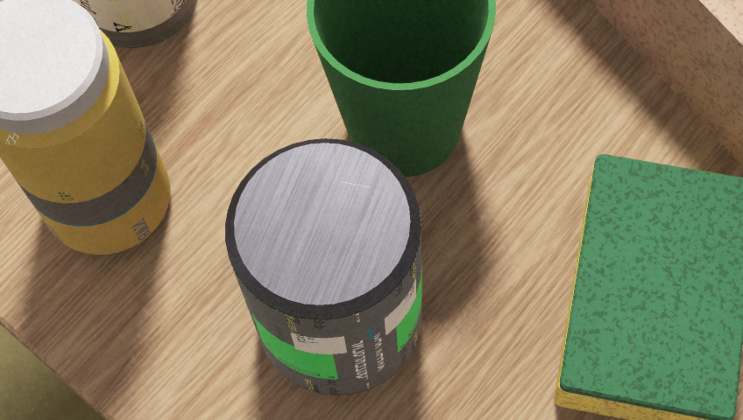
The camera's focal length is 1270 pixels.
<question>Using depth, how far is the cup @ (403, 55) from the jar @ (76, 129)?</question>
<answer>17.9 centimetres.</answer>
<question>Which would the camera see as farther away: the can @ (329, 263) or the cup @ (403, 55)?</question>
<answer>The cup.</answer>
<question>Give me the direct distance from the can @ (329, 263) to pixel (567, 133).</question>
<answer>18.7 centimetres.</answer>
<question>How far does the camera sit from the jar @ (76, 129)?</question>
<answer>48.5 centimetres.</answer>
